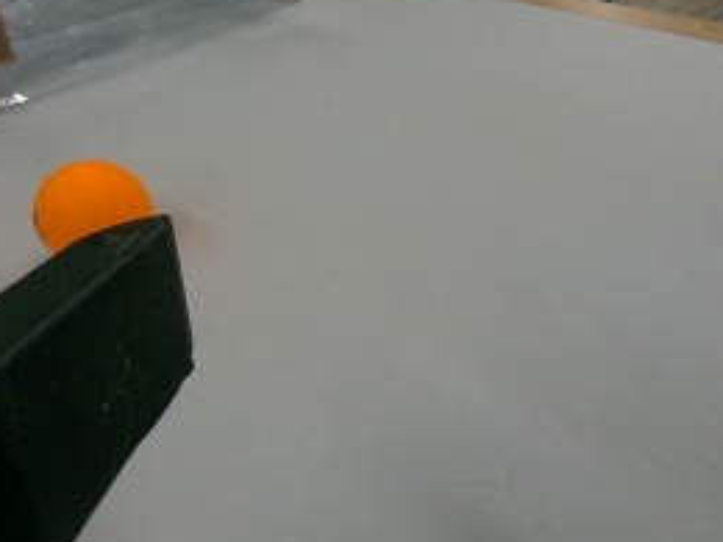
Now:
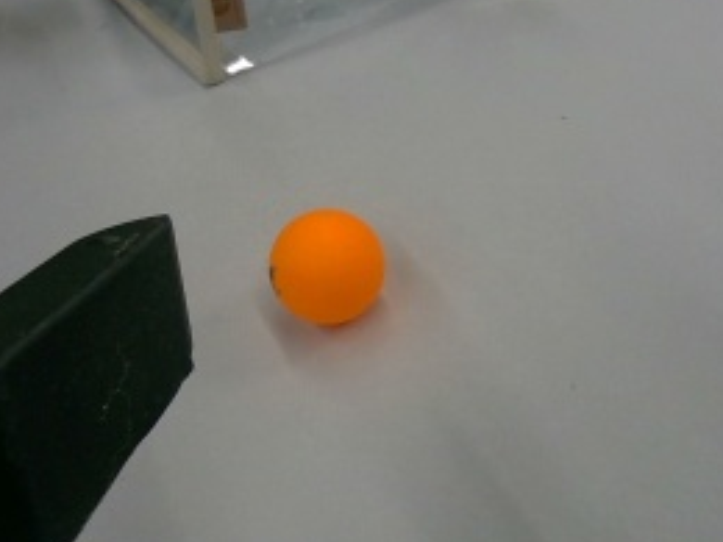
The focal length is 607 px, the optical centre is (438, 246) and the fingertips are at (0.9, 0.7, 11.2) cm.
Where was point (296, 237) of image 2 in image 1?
[55, 185]
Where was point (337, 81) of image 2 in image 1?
[116, 100]
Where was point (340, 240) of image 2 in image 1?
[100, 179]
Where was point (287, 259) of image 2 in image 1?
[48, 203]
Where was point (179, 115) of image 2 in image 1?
out of view
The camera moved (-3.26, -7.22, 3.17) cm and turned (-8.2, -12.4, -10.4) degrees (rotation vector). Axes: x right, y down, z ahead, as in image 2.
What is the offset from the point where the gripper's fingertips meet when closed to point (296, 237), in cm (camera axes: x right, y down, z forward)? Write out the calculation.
In image 1: (55, 185)
Lens distortion: small
Corrected for the turn = (55, 185) rotated by (8.2, 12.4, 10.4) degrees = (233, 54)
Parallax in y = 54 - 237 = -183 px
Pixels from centre = 54 - 246 = -192 px
Depth = (focal length * move down - pixels from centre * move ahead) / parallax = (607 * (-7.22) - (-192) * 3.17) / (-183) = (-4382.54 - (-608.64)) / (-183) = -3773.9 / (-183) = 20.6 cm
Right of the camera = (x - centre x) * depth / focal length = (296 - 438) * 20.6 / 607 = -4.8 cm
Down from the camera = (y - centre y) * depth / focal length = (237 - 246) * 20.6 / 607 = -0.3 cm
From the fingertips = (right, down, depth) - fingertips = (-4.8, -0.3, 20.6) - (0.9, 0.7, 11.2) = (-5.7, -1.0, 9.4) cm
If I closed now, would that point be between the fingertips? no
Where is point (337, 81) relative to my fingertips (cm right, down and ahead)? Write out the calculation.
In image 1: (116, 100)
Lens distortion: small
Corrected for the turn = (116, 100) rotated by (8.2, 12.4, 10.4) degrees = (294, -23)
Parallax in y = -23 - 81 = -104 px
Pixels from centre = -23 - 246 = -269 px
Depth = (focal length * move down - pixels from centre * move ahead) / parallax = (607 * (-7.22) - (-269) * 3.17) / (-104) = (-4382.54 - (-852.73)) / (-104) = -3529.81 / (-104) = 33.9 cm
Right of the camera = (x - centre x) * depth / focal length = (337 - 438) * 33.9 / 607 = -5.6 cm
Down from the camera = (y - centre y) * depth / focal length = (81 - 246) * 33.9 / 607 = -9.2 cm
From the fingertips = (right, down, depth) - fingertips = (-5.6, -9.2, 33.9) - (0.9, 0.7, 11.2) = (-6.5, -9.9, 22.7) cm
If I closed now, would that point be between the fingertips? no
